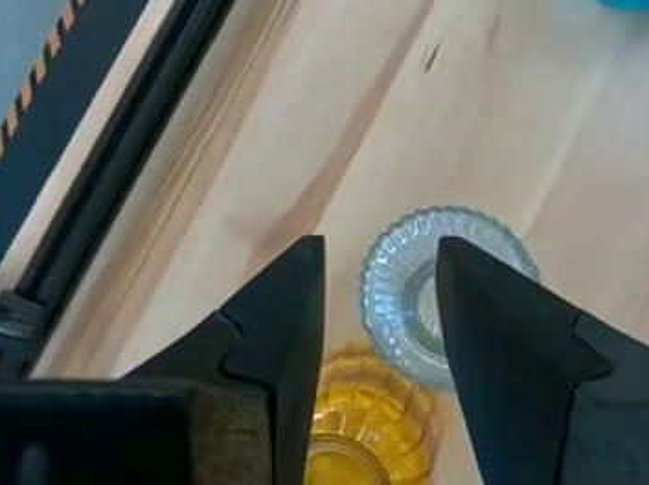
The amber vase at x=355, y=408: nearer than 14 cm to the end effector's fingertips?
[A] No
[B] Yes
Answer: [B]
